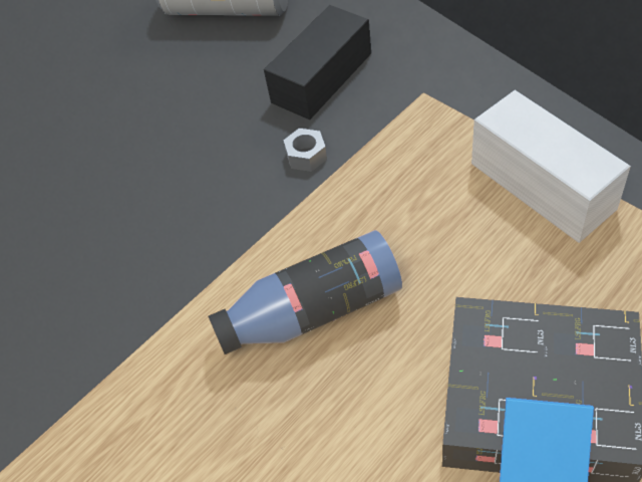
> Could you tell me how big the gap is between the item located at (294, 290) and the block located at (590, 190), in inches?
5 in.
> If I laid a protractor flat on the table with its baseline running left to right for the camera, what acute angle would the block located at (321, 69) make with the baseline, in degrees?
55°.
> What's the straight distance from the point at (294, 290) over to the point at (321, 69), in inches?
9 in.
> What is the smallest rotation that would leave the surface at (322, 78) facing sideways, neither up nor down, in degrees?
0°.
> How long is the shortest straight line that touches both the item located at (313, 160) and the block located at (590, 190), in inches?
5 in.
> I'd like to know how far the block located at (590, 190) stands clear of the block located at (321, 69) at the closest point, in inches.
6 in.
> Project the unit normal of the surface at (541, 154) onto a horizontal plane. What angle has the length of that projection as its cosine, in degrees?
90°.
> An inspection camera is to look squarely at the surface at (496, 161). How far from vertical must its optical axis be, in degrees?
90°.
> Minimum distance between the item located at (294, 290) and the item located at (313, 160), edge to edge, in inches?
4 in.
